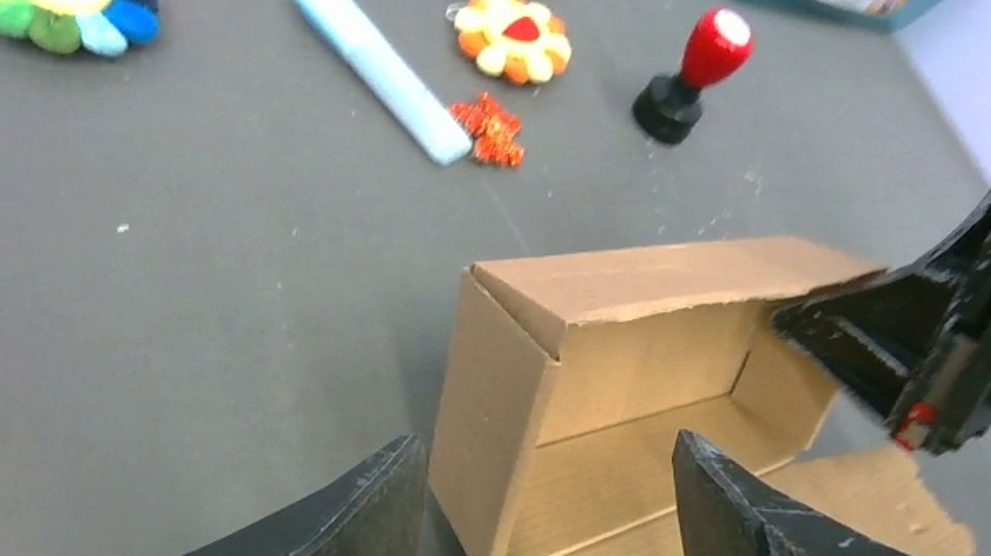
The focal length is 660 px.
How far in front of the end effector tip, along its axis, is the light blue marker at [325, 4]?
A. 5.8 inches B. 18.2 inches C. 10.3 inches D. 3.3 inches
C.
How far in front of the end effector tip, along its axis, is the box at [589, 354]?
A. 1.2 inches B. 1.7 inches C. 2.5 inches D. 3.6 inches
D.
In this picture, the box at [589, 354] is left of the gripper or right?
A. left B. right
B.
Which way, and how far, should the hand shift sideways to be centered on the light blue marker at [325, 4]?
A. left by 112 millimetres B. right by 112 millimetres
A.
